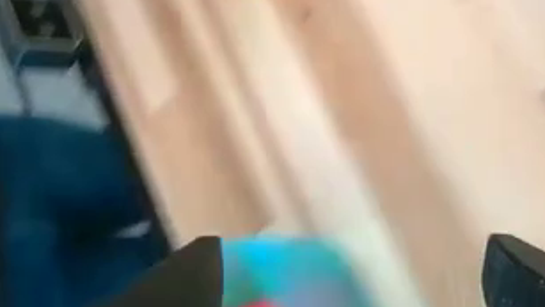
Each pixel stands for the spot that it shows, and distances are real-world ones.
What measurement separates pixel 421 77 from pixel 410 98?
0.010 m

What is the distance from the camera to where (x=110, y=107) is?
0.397m

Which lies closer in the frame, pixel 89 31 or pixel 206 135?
pixel 206 135

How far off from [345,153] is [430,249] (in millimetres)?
61

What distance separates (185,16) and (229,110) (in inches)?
2.59

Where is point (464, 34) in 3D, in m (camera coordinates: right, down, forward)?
(0.079, -0.049, 0.233)

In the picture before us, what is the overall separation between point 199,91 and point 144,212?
9.5 cm

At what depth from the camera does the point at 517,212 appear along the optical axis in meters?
0.223

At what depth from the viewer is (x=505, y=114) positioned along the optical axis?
22.4cm

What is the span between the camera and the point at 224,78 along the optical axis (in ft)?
1.069

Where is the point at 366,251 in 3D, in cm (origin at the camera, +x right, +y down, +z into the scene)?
(4.5, 4.6, 27.1)

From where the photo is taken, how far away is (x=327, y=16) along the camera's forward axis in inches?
10.91

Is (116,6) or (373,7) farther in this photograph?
(116,6)

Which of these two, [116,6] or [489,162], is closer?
[489,162]

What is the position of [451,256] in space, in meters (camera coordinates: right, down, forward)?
(0.077, 0.044, 0.243)

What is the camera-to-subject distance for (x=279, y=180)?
30.4cm

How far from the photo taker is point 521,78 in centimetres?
21.9

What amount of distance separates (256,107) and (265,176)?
0.037 meters

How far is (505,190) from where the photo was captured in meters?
0.226

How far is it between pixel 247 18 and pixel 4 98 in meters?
2.335

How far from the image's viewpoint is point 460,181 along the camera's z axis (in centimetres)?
23.8

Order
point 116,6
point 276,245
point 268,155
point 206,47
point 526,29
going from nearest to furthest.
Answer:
point 526,29 < point 276,245 < point 268,155 < point 206,47 < point 116,6

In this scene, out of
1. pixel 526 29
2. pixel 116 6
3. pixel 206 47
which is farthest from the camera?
pixel 116 6
